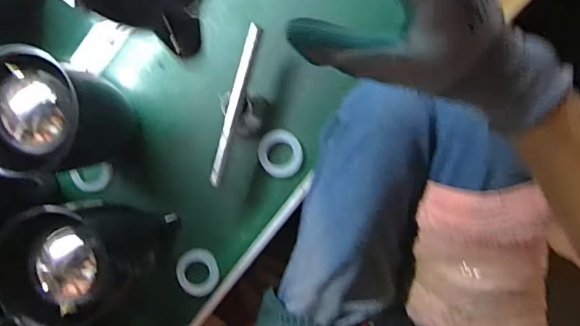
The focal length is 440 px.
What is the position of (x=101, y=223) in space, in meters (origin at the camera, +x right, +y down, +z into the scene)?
(-0.223, 0.071, 0.518)

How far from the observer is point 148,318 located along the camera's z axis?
0.607m

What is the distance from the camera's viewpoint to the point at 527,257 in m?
0.455

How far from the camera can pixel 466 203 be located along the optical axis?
447 mm

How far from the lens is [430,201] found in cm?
48.0

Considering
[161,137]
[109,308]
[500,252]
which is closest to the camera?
[500,252]

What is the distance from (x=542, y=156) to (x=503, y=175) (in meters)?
0.154

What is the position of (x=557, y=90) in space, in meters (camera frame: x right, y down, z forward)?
(0.163, -0.044, 0.267)

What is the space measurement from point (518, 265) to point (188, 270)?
1.352ft

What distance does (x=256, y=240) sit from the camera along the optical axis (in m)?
0.610

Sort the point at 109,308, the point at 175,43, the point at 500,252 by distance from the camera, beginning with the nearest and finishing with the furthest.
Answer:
the point at 175,43 → the point at 500,252 → the point at 109,308

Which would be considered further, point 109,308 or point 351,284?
point 109,308

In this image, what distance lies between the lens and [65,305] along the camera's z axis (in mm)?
460

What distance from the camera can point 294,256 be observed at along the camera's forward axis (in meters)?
0.551

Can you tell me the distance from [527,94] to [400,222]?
0.272 m

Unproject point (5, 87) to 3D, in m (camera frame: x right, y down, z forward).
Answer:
(-0.299, -0.079, 0.459)

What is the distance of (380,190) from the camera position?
0.466 meters

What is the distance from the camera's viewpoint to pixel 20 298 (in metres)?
0.460

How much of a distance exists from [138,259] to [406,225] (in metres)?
0.343

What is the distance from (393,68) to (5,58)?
16.11 inches

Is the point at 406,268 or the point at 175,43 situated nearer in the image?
the point at 175,43

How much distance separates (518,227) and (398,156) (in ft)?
0.447

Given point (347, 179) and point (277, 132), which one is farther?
point (277, 132)
